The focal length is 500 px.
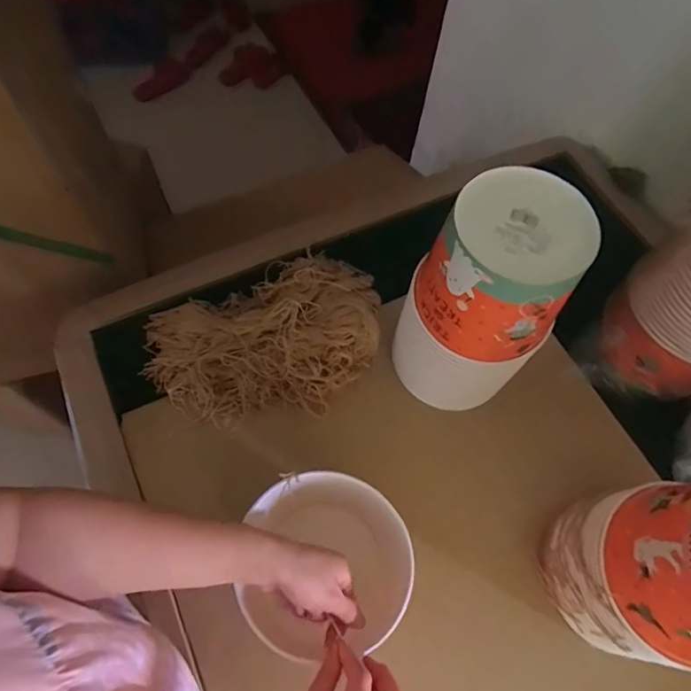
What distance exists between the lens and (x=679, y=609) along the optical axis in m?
0.40

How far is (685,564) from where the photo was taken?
15.31 inches

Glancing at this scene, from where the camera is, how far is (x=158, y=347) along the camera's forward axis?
2.286 feet

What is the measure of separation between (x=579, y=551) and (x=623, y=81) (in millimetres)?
1100

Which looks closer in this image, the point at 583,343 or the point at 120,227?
the point at 583,343

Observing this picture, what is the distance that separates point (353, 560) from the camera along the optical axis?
0.58m

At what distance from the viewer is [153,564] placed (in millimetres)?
408

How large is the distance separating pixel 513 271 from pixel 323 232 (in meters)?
0.40

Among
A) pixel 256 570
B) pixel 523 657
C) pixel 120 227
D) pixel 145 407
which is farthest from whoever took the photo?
pixel 120 227

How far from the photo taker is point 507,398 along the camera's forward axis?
78.2cm

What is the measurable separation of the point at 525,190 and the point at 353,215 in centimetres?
36.7

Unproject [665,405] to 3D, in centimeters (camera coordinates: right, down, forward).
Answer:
(42.3, 7.9, 66.4)

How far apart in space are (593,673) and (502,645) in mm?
93

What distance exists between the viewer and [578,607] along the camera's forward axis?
1.723 feet

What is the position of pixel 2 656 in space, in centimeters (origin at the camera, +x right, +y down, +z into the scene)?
(-17.9, 16.2, 26.1)

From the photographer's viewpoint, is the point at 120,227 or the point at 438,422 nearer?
the point at 438,422

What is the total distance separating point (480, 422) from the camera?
2.621 feet

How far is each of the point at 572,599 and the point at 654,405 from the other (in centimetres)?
29.3

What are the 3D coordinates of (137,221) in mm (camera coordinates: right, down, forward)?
(-530, -315, 1270)

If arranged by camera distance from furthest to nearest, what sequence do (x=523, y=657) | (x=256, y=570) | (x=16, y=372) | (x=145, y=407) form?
(x=16, y=372) → (x=145, y=407) → (x=523, y=657) → (x=256, y=570)

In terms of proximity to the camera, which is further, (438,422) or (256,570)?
(438,422)

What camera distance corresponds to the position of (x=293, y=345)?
0.65 metres

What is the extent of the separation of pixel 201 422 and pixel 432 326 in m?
0.33
